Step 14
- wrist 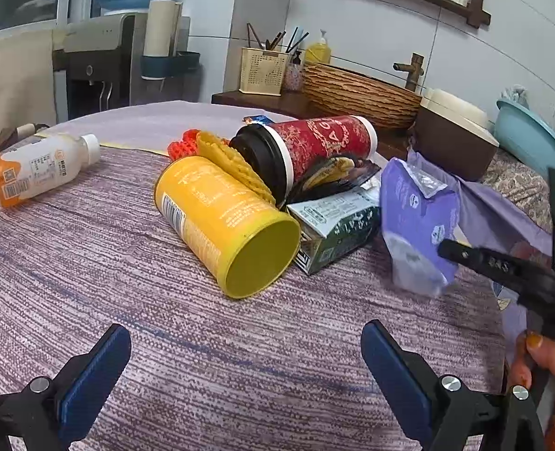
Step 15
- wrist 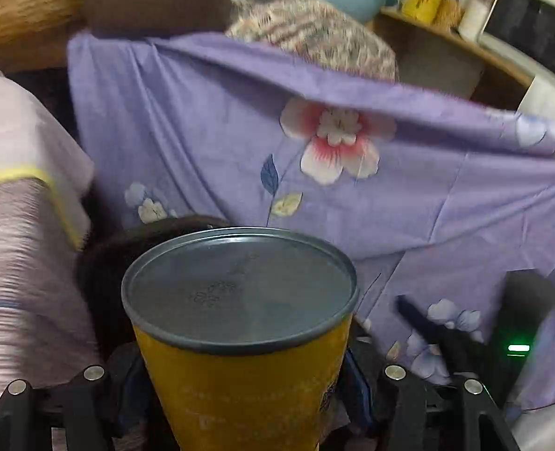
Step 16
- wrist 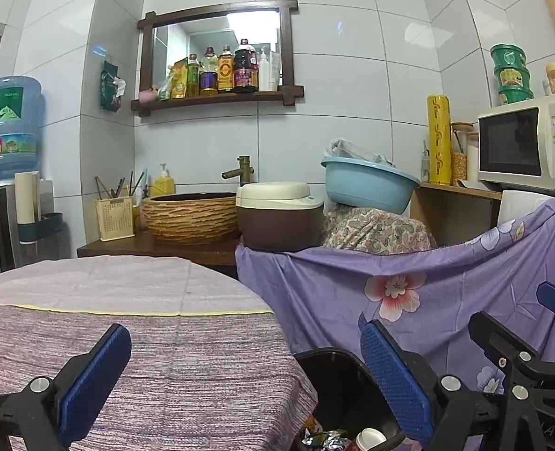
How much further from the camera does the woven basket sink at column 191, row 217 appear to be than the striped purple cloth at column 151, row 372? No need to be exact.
That's about 542 millimeters.

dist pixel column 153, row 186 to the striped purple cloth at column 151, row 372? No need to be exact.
~1024 millimeters

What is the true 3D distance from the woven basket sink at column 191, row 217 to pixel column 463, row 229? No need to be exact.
approx 1061 millimeters

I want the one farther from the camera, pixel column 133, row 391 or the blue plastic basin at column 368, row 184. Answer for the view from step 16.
Farther: the blue plastic basin at column 368, row 184

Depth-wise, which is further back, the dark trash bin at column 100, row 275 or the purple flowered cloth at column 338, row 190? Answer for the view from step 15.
Looks like the purple flowered cloth.

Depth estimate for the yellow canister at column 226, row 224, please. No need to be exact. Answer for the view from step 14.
The depth is 180 millimeters.

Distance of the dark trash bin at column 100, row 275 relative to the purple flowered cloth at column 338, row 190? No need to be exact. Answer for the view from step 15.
Approximately 327 millimeters.

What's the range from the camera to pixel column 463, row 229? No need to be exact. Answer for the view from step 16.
Close to 1025 millimeters.

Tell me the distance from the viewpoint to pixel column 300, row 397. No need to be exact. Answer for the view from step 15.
About 69 millimeters.

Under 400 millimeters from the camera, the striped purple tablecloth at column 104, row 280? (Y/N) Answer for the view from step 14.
Y

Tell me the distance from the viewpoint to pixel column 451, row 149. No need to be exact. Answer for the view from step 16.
The camera is 962 millimeters from pixel column 451, row 149.

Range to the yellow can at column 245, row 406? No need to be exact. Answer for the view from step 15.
Estimated at 64 millimeters.

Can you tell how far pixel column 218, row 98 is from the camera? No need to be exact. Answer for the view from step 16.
Close to 1085 millimeters.

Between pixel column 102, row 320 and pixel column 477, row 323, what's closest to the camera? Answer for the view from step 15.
Pixel column 102, row 320 sits closer.

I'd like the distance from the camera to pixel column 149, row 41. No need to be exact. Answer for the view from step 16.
Its depth is about 1086 millimeters.

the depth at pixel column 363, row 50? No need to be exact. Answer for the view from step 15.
Its depth is about 422 millimeters.

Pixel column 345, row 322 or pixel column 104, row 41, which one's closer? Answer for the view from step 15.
Pixel column 345, row 322 is closer to the camera.

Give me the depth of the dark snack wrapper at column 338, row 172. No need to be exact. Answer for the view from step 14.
I'd say 238 millimeters.

